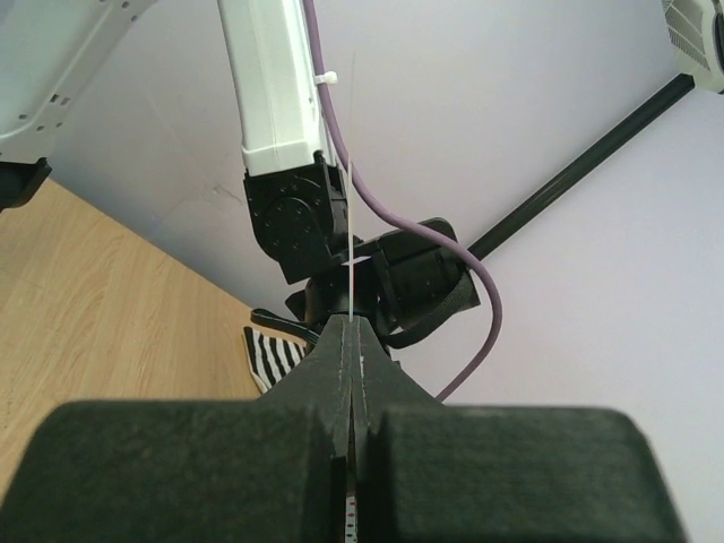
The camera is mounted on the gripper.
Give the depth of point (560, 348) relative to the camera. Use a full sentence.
From the look of it, point (560, 348) is 31.6 inches from the camera.
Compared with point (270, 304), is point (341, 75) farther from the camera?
No.
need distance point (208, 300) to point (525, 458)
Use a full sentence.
The distance of point (208, 300) from point (525, 458) is about 31.4 inches.
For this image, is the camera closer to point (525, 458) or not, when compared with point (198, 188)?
Yes.
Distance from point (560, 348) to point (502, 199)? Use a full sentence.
A string stretched from point (502, 199) to point (560, 348) would measure 14.2 inches.
